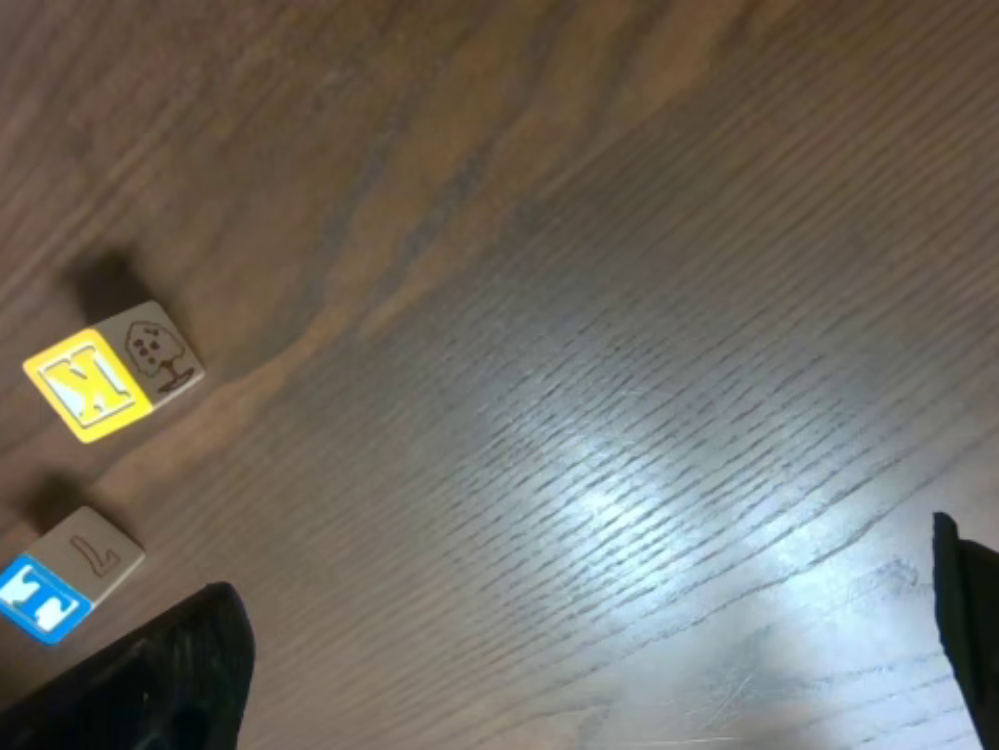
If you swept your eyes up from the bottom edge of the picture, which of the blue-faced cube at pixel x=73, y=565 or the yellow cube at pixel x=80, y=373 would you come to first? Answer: The blue-faced cube.
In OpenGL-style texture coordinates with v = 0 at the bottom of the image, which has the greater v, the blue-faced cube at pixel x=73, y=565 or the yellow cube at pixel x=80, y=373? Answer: The yellow cube.
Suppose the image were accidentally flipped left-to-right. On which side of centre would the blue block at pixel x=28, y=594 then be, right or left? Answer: Right.
